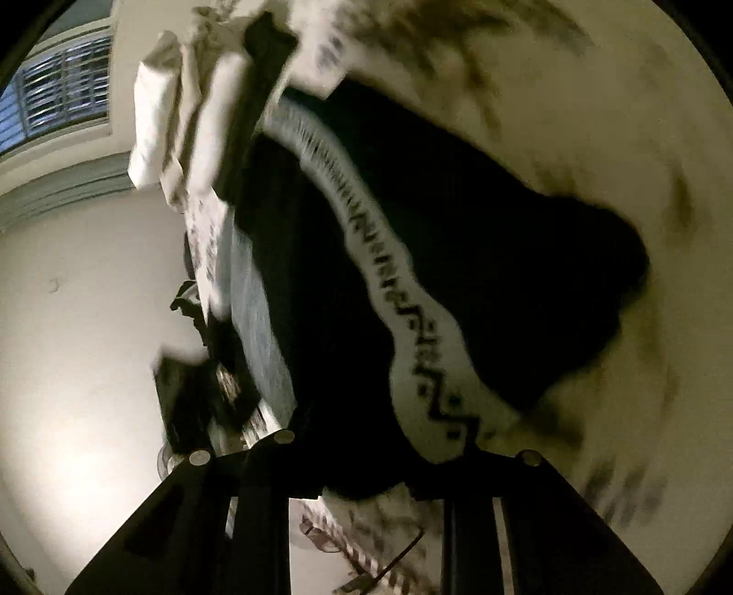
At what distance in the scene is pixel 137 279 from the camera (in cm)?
189.6

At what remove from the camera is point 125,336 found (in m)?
1.758
